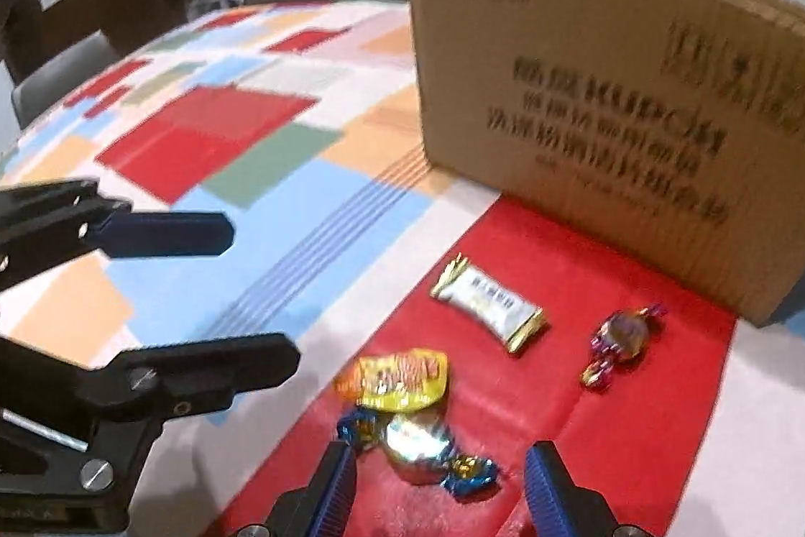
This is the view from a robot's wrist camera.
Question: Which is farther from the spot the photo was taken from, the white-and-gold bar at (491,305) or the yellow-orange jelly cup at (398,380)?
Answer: The white-and-gold bar

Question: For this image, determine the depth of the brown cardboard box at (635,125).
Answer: 16.6 cm

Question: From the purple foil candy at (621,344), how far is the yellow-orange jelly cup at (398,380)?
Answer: 9.6 cm

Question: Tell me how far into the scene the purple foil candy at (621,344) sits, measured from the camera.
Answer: 18.0 cm

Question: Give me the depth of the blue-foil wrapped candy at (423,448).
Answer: 16.0 cm

